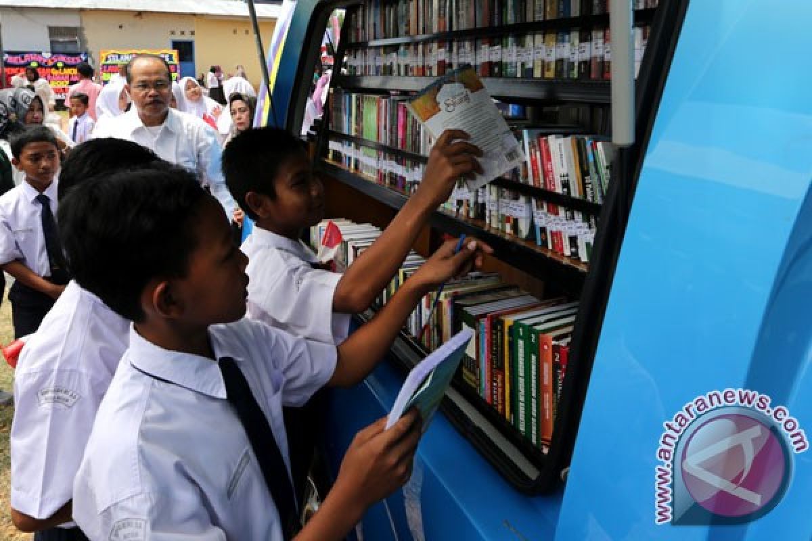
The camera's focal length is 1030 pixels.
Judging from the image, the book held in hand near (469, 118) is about 0.17 metres long.
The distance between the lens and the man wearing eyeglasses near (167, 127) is 3.26 metres.
